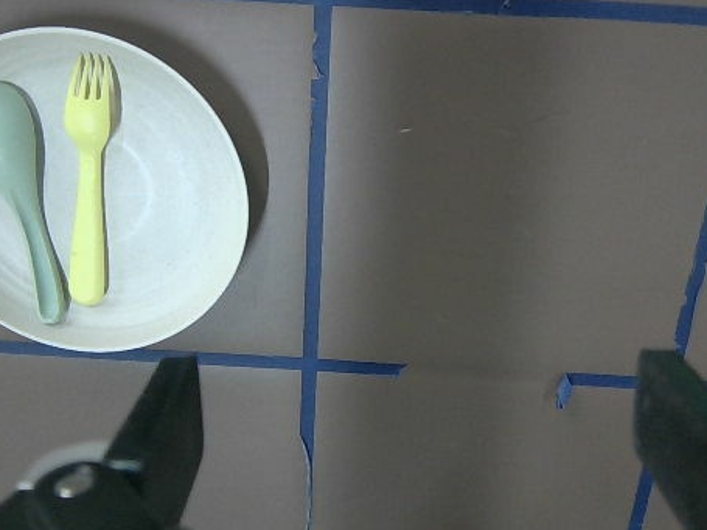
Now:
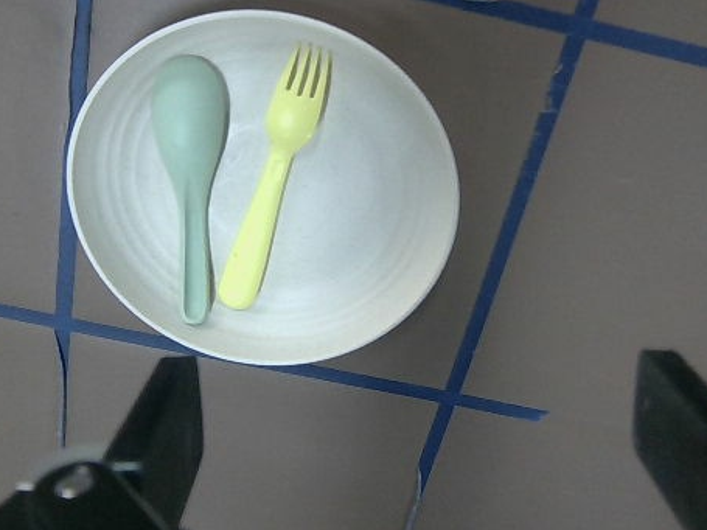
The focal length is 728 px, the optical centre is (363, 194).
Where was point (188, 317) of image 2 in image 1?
[45, 318]
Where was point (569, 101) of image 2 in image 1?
[334, 65]
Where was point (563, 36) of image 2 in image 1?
[311, 7]
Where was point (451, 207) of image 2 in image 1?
[244, 177]
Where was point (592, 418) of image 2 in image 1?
[451, 367]
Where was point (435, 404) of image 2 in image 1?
[299, 373]
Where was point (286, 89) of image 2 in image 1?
[75, 95]
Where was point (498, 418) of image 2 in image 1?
[361, 380]
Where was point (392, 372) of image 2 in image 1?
[251, 347]
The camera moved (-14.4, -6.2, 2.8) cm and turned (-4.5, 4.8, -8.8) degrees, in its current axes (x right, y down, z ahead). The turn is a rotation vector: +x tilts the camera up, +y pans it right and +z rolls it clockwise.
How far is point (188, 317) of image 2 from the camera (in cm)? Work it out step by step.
In image 1: (45, 318)
Lens distortion: small
Without the rotation = (45, 318) rotated by (4.5, -4.8, 8.8) degrees = (-39, 208)
Disparity in x = -39 − 188 = -227 px
Pixels from centre = -39 − 363 = -402 px
Depth = (focal length × move right − pixels from centre × move ahead) / disparity = (728 × (-14.4) − (-402) × 2.8) / (-227) = (-10483.2 − (-1125.6)) / (-227) = -9357.6 / (-227) = 41.2 cm
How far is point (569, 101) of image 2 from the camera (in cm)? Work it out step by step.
In image 1: (334, 65)
Lens distortion: small
Without the rotation = (334, 65) rotated by (4.5, -4.8, 8.8) degrees = (297, -3)
Disparity in x = 297 − 569 = -272 px
Pixels from centre = 297 − 363 = -66 px
Depth = (focal length × move right − pixels from centre × move ahead) / disparity = (728 × (-14.4) − (-66) × 2.8) / (-272) = (-10483.2 − (-184.8)) / (-272) = -10298.4 / (-272) = 37.9 cm
